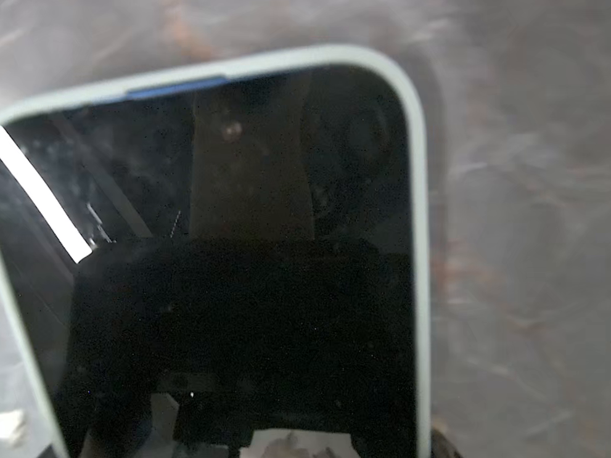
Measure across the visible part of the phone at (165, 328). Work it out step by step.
Real size ≈ 8.4 cm
Endpoints: (17, 331), (428, 324)
Size in pixels = √((428 − 17)² + (331 − 324)²) = 411 px
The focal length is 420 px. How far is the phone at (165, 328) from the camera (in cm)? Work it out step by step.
Depth = focal length × real size ÷ size in pixels = 420 × 8.4 ÷ 411 = 8.6 cm
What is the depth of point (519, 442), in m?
0.097
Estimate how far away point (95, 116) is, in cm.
7.5
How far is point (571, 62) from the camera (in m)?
0.073
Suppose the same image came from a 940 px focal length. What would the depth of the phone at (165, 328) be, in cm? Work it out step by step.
Depth = focal length × real size ÷ size in pixels = 940 × 8.4 ÷ 411 = 19.2 cm
